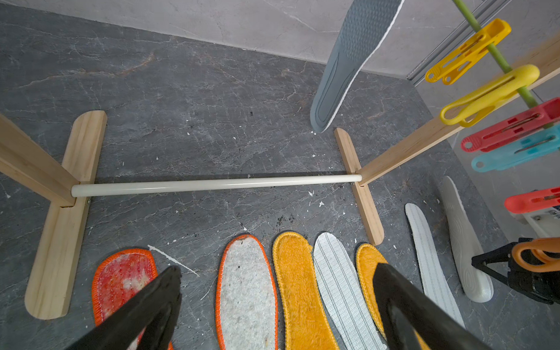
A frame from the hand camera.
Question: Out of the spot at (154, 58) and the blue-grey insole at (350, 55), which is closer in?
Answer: the blue-grey insole at (350, 55)

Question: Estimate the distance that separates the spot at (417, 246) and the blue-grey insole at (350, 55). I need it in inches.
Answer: 13.4 inches

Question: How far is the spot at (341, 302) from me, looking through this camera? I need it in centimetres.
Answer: 29.7 centimetres

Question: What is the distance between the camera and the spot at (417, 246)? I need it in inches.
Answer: 15.2 inches

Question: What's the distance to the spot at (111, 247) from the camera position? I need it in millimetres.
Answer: 234 millimetres

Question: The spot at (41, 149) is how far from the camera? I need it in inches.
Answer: 6.9 inches

